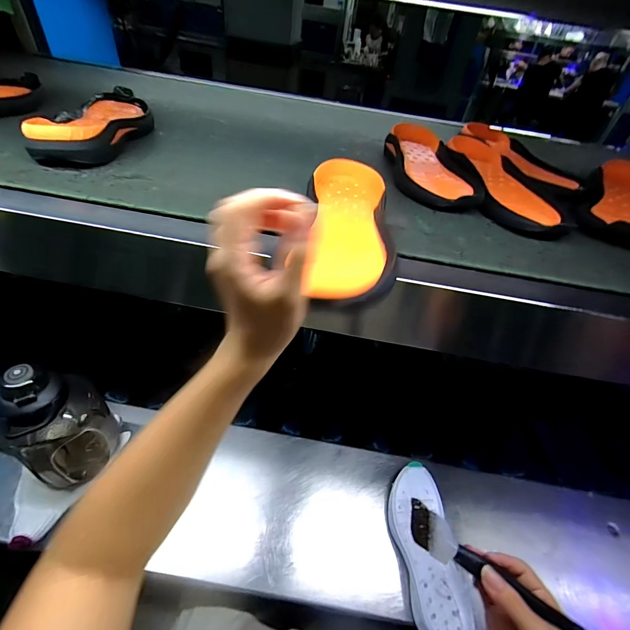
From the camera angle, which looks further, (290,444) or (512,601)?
(290,444)

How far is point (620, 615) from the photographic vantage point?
18.94 inches

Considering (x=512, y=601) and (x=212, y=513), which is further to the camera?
(x=212, y=513)

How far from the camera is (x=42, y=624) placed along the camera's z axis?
0.178m

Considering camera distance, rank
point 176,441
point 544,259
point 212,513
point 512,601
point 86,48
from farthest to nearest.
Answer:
point 86,48, point 212,513, point 544,259, point 512,601, point 176,441

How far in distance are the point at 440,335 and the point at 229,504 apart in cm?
52.1

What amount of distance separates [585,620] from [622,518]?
19.7 cm

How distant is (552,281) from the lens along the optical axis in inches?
13.79

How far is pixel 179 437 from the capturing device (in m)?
0.215

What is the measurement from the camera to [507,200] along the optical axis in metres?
0.482

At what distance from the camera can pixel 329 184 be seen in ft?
1.380

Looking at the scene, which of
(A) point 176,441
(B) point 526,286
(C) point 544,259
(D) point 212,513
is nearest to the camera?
(A) point 176,441

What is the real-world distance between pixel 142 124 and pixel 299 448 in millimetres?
643

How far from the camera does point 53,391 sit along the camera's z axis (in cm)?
43.4

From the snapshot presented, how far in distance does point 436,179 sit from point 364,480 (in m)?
0.529

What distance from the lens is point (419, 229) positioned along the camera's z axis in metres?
0.416

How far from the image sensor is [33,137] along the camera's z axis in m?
0.404

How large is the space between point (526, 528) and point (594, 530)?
0.121 m

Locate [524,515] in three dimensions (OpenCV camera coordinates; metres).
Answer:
(0.367, 0.350, 0.563)

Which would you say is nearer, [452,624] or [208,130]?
[452,624]

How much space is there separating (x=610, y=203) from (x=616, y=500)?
0.547 metres

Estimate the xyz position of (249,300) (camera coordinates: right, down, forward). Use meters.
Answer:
(-0.039, -0.009, 0.195)

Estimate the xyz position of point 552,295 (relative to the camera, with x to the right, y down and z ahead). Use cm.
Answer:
(24.8, -2.0, 33.7)
